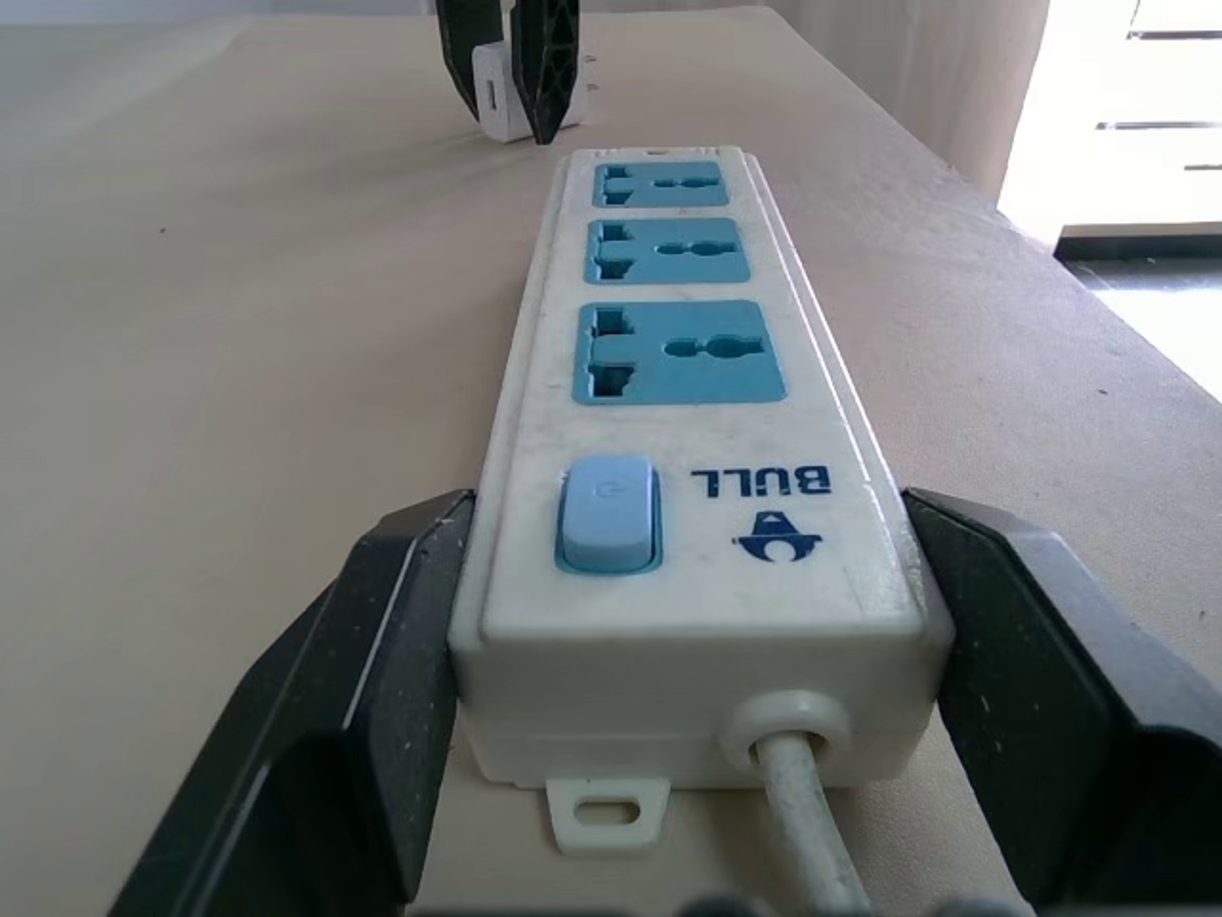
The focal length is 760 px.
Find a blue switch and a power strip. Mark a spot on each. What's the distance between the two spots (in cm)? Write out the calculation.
Blue switch: pixel (608, 505), depth ≈ 9.1 cm
Power strip: pixel (697, 581), depth ≈ 8.5 cm
Offset across the image ≈ 1.3 cm
Depth offset = 9.1 - 8.5 = 0.6 cm
Total distance = √(offset across the image² + depth offset²) = √(1.3² + 0.6²) = 1.4 cm
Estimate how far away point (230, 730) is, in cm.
6.1
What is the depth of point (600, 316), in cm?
13.7
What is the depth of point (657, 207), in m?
0.179
